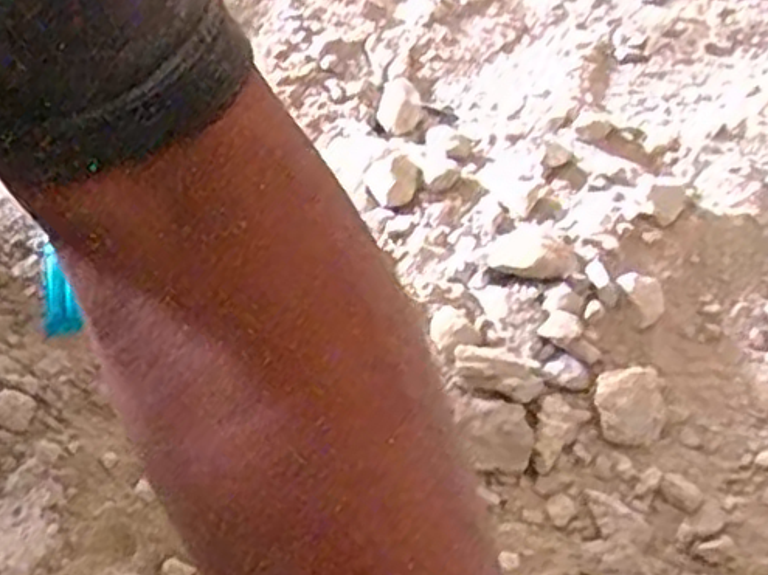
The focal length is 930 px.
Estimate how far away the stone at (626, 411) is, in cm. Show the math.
Edge pixels: (632, 366), (631, 448)
Actual size ≈ 4.5 cm
Size in pixels = √((632 - 631)² + (448 - 366)²) = 82 px
Depth = focal length × actual size / size in pixels = 930 × 4.5 / 82 = 51.0 cm
